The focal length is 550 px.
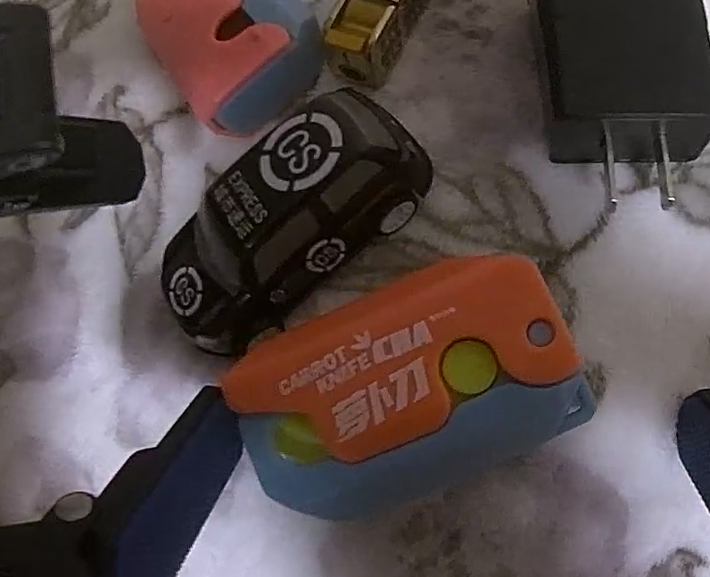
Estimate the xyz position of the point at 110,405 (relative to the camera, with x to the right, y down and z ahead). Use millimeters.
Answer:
(-72, 34, 146)

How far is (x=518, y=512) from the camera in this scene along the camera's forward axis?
0.363ft

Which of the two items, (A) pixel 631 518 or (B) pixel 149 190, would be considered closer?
(A) pixel 631 518

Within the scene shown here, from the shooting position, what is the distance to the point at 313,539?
123 millimetres

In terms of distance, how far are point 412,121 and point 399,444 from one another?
82 millimetres

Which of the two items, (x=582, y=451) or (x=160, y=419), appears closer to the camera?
(x=582, y=451)

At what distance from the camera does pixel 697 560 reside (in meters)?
0.096

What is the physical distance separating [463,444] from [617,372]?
41 mm

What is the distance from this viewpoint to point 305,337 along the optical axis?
108mm

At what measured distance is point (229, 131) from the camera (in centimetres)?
14.6

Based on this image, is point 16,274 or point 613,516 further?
point 16,274

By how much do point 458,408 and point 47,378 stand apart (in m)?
0.132

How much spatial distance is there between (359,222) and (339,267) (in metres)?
0.013

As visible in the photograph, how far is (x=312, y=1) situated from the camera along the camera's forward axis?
156 millimetres

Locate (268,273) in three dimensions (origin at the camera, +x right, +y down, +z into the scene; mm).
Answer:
(-19, -3, 118)

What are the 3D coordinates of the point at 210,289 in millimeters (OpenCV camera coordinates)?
(-33, 1, 123)

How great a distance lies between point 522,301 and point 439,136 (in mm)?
58

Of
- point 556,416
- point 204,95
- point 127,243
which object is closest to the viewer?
point 556,416

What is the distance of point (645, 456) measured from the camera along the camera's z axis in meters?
0.105

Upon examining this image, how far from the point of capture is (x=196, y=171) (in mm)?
153

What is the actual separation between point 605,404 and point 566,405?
0.024 m

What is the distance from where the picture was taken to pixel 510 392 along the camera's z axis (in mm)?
93

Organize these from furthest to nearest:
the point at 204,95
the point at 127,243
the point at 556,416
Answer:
1. the point at 127,243
2. the point at 204,95
3. the point at 556,416
